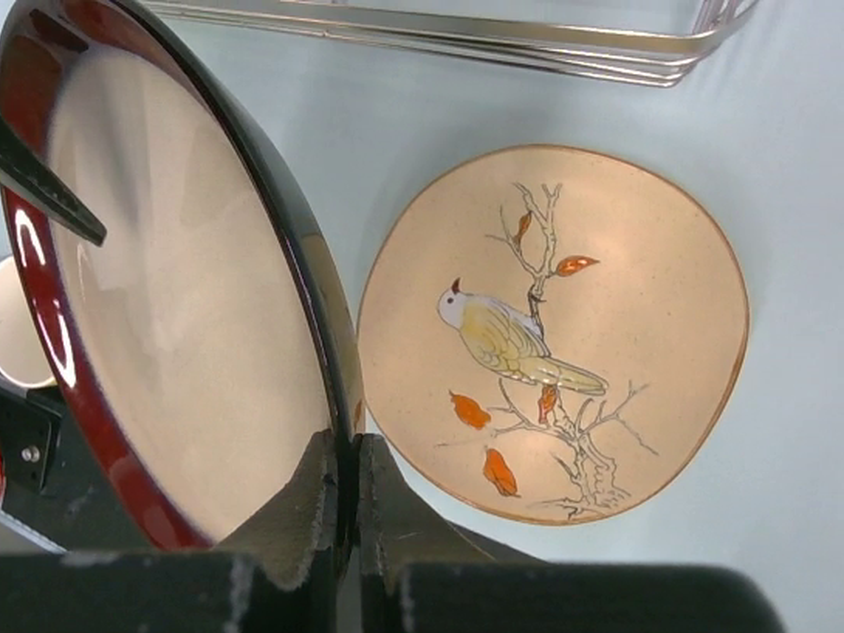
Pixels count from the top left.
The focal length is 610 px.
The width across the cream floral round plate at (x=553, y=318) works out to 20 cm.
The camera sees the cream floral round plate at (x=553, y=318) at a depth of 34 cm.
